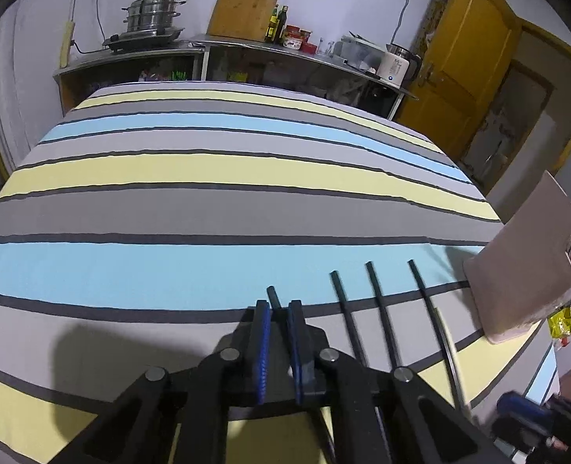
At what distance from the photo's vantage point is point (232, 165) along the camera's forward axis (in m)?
0.207

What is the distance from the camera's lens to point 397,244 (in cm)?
19.3

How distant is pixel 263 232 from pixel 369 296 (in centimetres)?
8.4

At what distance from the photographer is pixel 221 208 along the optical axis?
170 millimetres

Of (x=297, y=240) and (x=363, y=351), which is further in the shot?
(x=297, y=240)

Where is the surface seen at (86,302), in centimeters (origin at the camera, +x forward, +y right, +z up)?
(9.8, -11.3, -3.9)

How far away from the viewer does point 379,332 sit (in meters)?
0.135

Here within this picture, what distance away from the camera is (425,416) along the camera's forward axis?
0.153 feet

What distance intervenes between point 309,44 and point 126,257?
1.462 metres

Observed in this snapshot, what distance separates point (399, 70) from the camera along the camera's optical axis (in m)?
0.934

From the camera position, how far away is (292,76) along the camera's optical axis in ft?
4.018

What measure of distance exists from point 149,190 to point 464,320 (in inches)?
11.16

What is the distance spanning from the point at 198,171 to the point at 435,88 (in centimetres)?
161.6

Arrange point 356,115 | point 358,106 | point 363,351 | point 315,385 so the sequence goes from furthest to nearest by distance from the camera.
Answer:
point 358,106
point 356,115
point 363,351
point 315,385

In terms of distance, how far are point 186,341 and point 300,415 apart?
0.069 m

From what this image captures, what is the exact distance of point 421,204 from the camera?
0.834 feet

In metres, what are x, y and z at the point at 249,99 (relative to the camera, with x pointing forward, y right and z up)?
(0.333, -0.054, 0.206)

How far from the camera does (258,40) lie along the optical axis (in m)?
1.022

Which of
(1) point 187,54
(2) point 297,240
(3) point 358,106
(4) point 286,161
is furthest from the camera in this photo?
(3) point 358,106

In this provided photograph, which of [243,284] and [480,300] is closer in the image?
[243,284]

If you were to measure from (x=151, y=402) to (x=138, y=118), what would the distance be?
303mm

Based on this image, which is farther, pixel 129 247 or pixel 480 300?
pixel 480 300

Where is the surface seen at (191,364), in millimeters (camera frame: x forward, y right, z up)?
(99, -46, -64)
